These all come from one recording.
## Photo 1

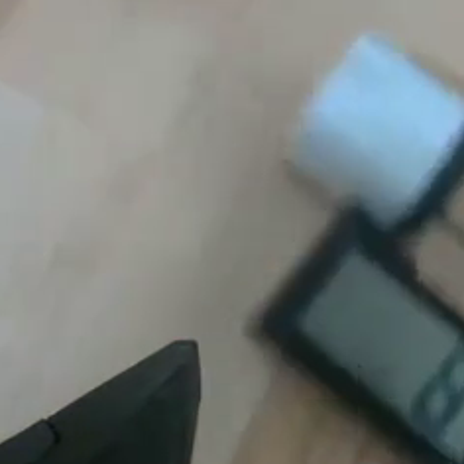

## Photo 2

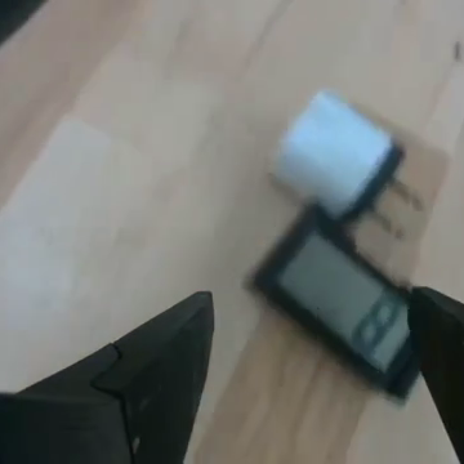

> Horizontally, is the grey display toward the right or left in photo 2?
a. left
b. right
b.
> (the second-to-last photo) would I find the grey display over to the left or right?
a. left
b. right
b.
